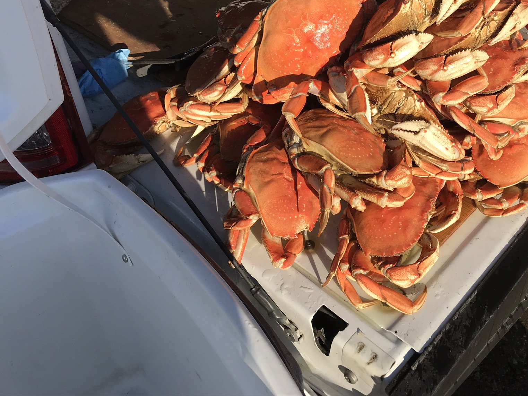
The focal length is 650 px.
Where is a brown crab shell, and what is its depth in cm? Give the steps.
Pixel: (280, 192)
Edges: (258, 148), (300, 231)
Span in the image = √((300 − 258)² + (231 − 148)²) = 93 px
Real span ≈ 12.5 cm
Distance from the camera = focal length × real span / span in the image = 650 × 12.5 / 93 = 87.4 cm
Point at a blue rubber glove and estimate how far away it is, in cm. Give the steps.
Pixel: (106, 71)
Edges: (81, 91), (130, 53)
Span in the image = √((130 − 81)² + (91 − 53)²) = 62 px
Real span ≈ 11.2 cm
Distance from the camera = focal length × real span / span in the image = 650 × 11.2 / 62 = 117.4 cm
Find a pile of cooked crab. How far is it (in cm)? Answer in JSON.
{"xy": [368, 111], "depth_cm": 83.4}
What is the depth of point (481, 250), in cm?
89.1
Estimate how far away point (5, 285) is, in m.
0.82
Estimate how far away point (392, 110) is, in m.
0.89
